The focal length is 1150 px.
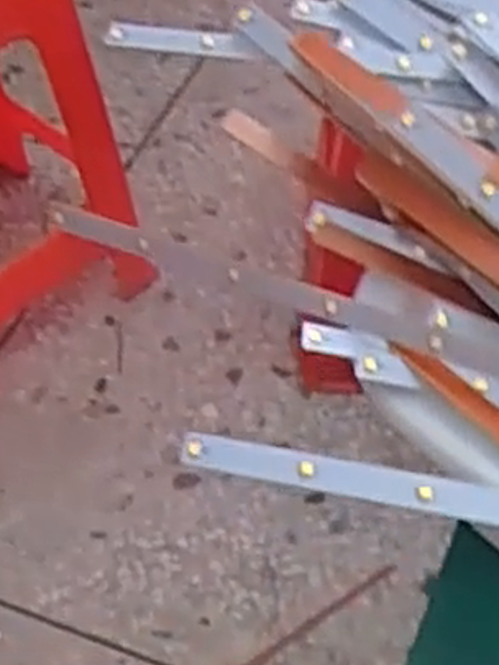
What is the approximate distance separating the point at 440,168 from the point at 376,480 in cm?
9.3

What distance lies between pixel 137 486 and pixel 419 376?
3.449ft

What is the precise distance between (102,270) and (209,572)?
506mm

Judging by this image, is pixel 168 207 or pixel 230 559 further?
pixel 168 207

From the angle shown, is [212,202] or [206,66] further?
[206,66]

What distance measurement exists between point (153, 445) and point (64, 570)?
199 mm

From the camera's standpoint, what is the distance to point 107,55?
1.947 metres

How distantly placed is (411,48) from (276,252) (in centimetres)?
125.0

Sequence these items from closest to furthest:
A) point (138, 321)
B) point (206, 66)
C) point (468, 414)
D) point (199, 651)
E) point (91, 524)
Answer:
point (468, 414) < point (199, 651) < point (91, 524) < point (138, 321) < point (206, 66)

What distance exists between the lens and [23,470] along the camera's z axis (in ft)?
4.533

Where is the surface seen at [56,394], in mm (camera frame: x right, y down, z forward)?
(-246, 80, 1457)

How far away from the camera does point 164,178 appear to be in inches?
67.53

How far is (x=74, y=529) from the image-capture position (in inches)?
51.65

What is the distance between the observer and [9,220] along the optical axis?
5.533ft

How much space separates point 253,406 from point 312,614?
11.66 inches

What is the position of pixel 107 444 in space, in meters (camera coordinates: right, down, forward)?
(-0.174, 0.136, 1.393)

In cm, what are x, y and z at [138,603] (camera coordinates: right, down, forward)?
(-12.1, 29.5, 123.0)

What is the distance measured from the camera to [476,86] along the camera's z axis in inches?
14.15

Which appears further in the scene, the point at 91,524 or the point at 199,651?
the point at 91,524

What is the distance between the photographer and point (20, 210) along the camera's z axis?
1.702 m

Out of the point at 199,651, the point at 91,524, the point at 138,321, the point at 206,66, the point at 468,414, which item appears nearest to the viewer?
the point at 468,414

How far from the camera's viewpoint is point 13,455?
1.397 m

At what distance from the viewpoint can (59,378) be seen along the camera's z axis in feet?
4.839
